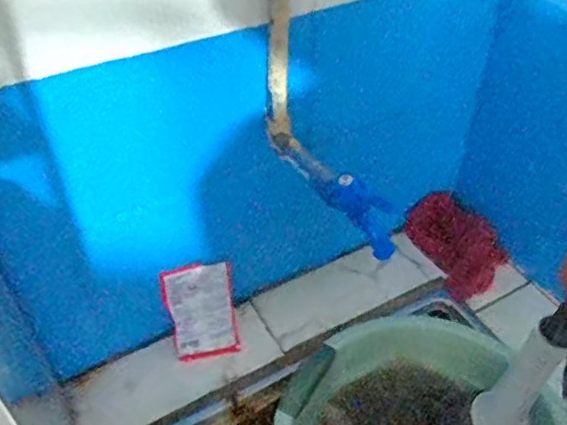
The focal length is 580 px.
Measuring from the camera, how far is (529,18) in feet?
2.326

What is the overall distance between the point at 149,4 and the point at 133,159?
171 mm

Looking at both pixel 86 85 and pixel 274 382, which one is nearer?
pixel 86 85

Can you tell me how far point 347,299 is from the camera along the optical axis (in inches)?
34.17

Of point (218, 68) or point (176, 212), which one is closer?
point (218, 68)

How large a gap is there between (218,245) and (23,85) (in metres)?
0.325

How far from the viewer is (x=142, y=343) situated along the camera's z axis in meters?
0.758

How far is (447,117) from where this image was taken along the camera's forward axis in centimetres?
84.1

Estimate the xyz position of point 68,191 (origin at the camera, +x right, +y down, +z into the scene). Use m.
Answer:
(-0.215, -0.021, 0.598)

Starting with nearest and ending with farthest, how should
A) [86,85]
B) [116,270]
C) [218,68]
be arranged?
[86,85], [218,68], [116,270]

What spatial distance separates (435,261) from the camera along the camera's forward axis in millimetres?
938

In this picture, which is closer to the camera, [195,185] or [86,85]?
[86,85]

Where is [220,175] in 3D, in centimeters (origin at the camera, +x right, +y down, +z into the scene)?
(-7.7, -4.6, 71.9)

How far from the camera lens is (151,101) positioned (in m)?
0.605

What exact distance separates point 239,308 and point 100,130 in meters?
0.346

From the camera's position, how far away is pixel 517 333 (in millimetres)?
730

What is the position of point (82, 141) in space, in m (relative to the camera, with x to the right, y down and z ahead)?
(-0.196, -0.069, 0.582)

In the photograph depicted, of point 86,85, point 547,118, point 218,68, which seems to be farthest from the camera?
point 547,118

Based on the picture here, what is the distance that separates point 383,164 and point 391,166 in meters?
0.014

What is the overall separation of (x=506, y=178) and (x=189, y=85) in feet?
1.635

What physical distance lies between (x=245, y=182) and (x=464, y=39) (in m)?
0.348

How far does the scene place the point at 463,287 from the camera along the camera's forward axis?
0.925 meters

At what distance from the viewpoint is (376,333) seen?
0.784 meters
